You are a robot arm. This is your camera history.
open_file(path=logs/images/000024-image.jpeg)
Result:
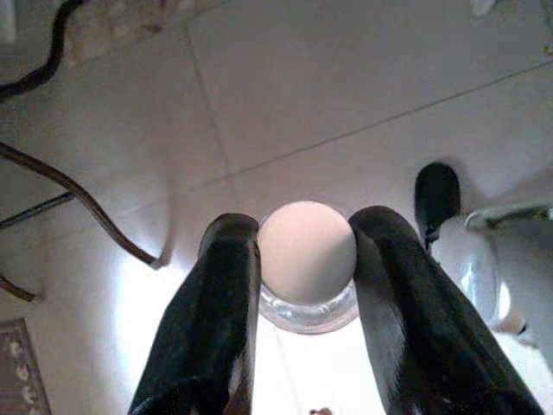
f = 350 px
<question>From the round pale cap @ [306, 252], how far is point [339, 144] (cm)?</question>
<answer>Somewhere around 52.5 centimetres.</answer>
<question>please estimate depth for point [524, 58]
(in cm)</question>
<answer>Looks like 53.4 centimetres.</answer>
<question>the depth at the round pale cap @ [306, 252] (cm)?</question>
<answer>9.0 centimetres, roughly.</answer>
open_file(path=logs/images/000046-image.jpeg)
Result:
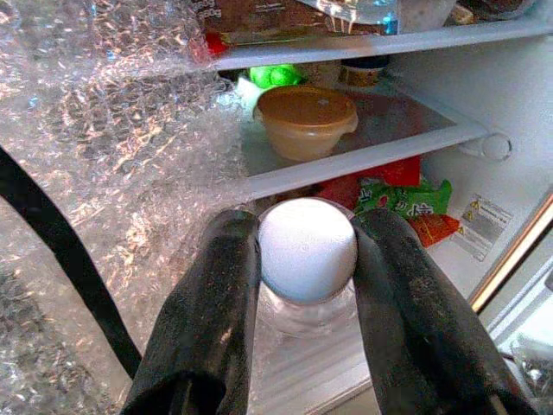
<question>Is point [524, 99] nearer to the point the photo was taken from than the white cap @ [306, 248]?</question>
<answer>nope</answer>
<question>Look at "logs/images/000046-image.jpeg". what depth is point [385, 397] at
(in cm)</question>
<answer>It's roughly 7.1 centimetres from the lens.</answer>
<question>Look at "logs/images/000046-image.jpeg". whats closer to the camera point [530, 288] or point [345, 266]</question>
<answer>That would be point [345, 266].</answer>
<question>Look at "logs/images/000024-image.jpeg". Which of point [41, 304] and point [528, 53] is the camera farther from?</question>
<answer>It's point [41, 304].</answer>
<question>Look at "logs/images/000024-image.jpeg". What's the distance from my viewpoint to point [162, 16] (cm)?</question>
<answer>I'd say 65.4 centimetres.</answer>
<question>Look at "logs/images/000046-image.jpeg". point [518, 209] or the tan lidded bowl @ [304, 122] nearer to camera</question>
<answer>The nearer one is the tan lidded bowl @ [304, 122].</answer>
